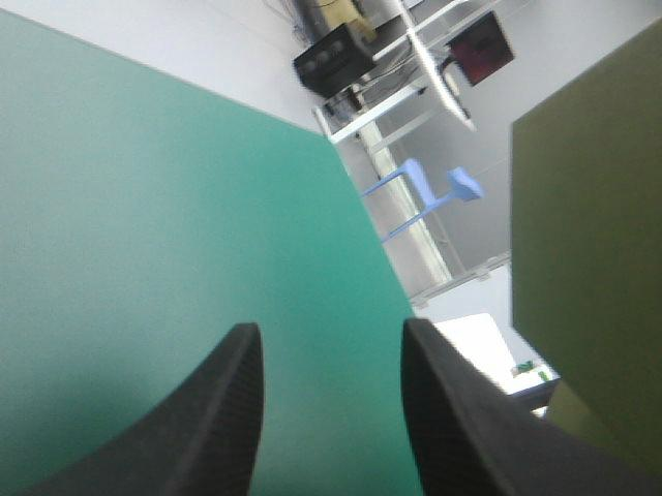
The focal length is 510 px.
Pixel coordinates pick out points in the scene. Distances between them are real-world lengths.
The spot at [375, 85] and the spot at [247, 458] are 5.240 metres apart.
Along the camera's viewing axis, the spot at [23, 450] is 0.255 metres out.
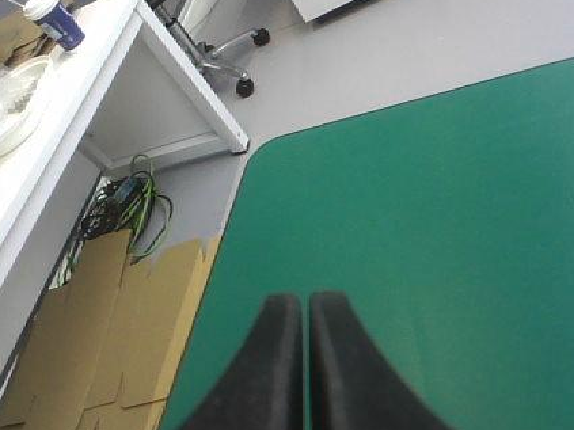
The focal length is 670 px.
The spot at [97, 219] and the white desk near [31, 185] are 0.868 metres apart.
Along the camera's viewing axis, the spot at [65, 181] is 2.199 metres out.
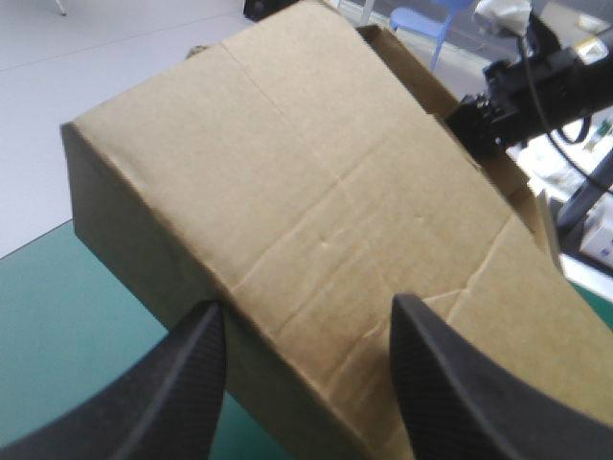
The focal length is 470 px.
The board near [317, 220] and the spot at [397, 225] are 0.031 metres apart.
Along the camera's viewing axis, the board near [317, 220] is 0.136 metres out.
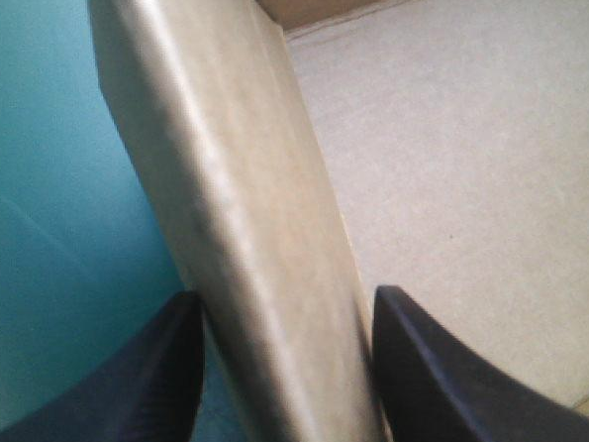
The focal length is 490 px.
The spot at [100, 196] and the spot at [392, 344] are 0.170 metres apart.
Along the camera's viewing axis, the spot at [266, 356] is 0.087 metres out.
